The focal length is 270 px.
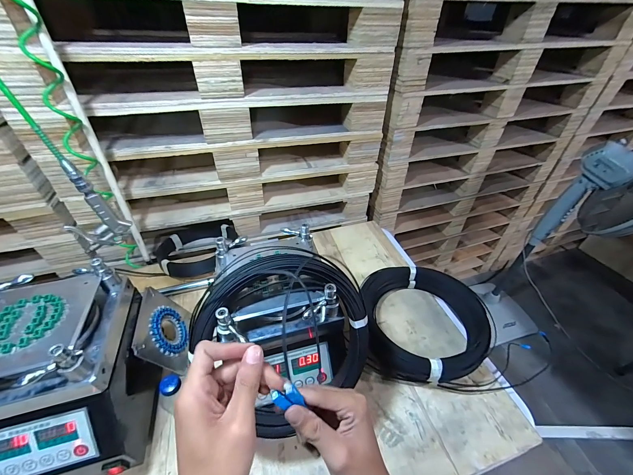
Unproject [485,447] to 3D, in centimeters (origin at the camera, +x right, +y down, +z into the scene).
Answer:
(33.7, 41.9, 53.8)

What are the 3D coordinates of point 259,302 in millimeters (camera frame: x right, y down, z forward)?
(-98, 112, 463)

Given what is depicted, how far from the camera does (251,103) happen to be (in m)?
0.791

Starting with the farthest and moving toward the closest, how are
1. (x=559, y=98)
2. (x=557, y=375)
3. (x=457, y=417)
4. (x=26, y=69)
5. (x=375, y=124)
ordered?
1. (x=557, y=375)
2. (x=559, y=98)
3. (x=375, y=124)
4. (x=26, y=69)
5. (x=457, y=417)

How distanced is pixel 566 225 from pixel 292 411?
7.630 feet

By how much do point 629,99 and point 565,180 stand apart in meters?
0.665

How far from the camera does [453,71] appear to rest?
1.104 metres

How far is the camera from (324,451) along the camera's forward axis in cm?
25.4

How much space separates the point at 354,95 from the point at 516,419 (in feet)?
3.116

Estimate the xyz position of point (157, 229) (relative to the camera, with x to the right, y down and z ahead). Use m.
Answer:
(-0.552, -0.029, 0.934)

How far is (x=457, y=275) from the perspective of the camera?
2052 millimetres

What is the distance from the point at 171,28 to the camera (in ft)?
3.474

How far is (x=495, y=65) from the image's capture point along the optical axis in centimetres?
103.9

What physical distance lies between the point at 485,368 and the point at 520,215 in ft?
4.404

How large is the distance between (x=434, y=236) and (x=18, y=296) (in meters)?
1.560

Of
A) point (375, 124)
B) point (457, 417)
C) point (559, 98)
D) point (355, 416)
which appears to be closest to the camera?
point (355, 416)

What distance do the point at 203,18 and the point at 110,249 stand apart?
2.543 feet

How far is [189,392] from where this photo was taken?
21.8 cm

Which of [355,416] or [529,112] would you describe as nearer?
[355,416]

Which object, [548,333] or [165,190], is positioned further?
[548,333]

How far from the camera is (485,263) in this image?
75.03 inches

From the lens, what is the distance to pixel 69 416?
410 millimetres
